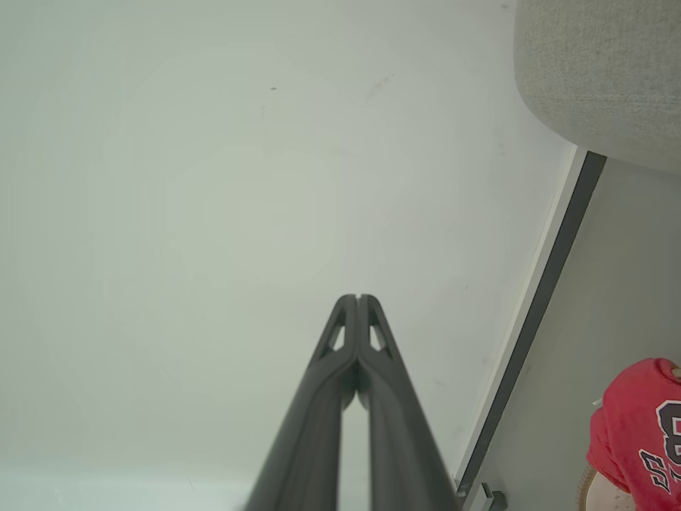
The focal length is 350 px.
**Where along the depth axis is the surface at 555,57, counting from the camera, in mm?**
~261 mm.

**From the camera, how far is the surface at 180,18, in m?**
~0.523 m.

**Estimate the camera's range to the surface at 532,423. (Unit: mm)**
~755 mm.

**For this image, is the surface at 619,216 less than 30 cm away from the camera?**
No.

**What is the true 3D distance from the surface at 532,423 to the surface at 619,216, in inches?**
~19.7 in.

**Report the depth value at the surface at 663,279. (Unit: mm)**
~475 mm.

